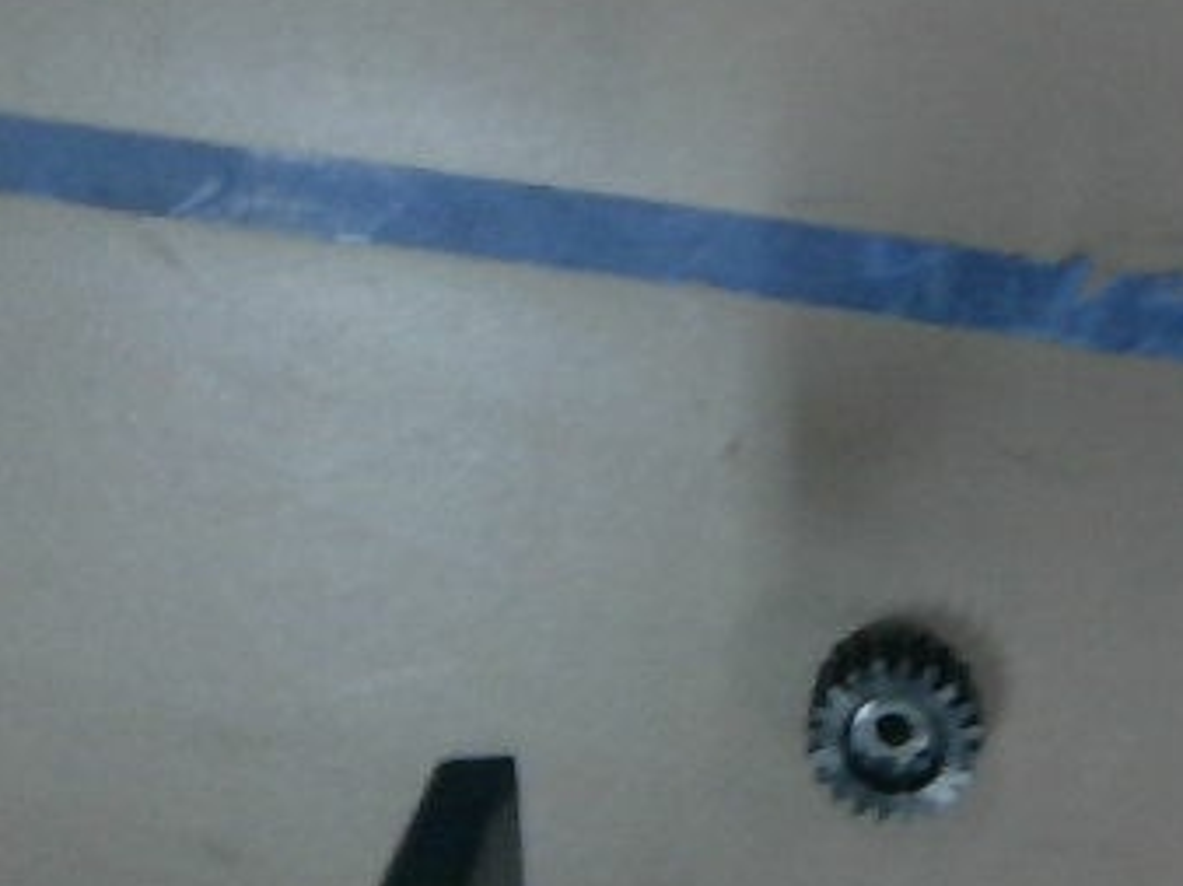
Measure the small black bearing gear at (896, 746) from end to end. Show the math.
Physical span ≈ 2.3 cm
Edge pixels: (896, 625), (896, 814)
Span in pixels = 814 − 625 = 189 px
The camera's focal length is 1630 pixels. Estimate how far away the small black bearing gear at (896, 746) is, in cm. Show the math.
Depth = focal length × physical span ÷ span in pixels = 1630 × 2.3 ÷ 189 = 19.8 cm
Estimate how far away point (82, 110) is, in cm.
20.4
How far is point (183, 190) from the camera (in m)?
0.205
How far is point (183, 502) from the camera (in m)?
0.213
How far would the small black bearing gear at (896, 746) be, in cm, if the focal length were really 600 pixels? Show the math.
Depth = focal length × physical span ÷ span in pixels = 600 × 2.3 ÷ 189 = 7.3 cm
